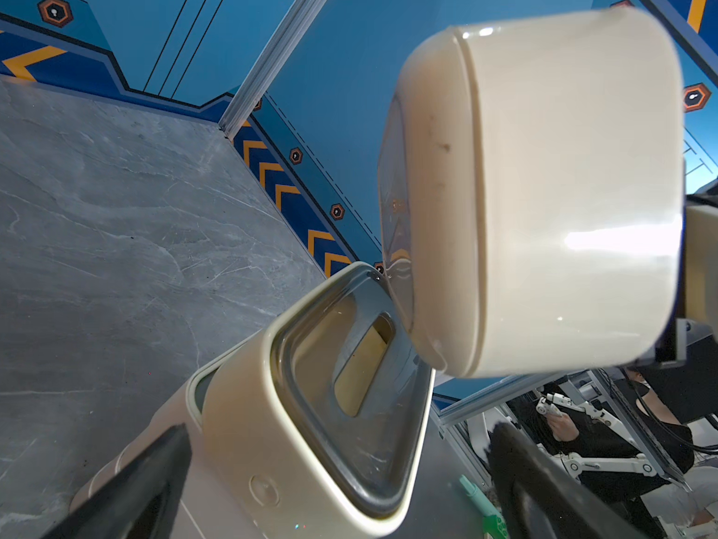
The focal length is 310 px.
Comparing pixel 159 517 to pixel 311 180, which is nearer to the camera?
pixel 159 517

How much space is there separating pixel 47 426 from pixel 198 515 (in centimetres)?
23.0

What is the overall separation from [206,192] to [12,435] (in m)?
0.493

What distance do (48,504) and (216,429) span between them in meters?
0.268

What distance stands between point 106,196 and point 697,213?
25.75 inches

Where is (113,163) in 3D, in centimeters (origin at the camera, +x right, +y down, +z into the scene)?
(-43.3, -17.5, 52.4)

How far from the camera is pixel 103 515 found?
0.199 feet

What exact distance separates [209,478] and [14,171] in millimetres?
495

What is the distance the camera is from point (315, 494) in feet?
0.462

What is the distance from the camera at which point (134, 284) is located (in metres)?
0.437

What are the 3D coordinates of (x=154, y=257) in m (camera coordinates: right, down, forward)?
(-0.330, -0.019, 0.486)

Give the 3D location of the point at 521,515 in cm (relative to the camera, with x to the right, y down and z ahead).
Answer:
(4.3, 6.1, 8.6)

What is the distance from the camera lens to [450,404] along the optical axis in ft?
2.957

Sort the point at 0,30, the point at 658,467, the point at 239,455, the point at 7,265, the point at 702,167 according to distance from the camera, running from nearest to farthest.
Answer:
the point at 239,455 < the point at 7,265 < the point at 0,30 < the point at 702,167 < the point at 658,467

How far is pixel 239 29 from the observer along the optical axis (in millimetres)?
718

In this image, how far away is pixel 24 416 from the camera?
288 mm

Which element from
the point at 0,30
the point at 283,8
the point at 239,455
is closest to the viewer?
the point at 239,455

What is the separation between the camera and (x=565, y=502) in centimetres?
6.9

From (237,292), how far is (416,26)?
66.7 cm

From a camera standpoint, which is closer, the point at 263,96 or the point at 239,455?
the point at 239,455

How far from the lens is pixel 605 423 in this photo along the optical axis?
1.155 m

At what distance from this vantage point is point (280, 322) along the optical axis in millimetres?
170

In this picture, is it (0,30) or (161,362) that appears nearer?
(161,362)
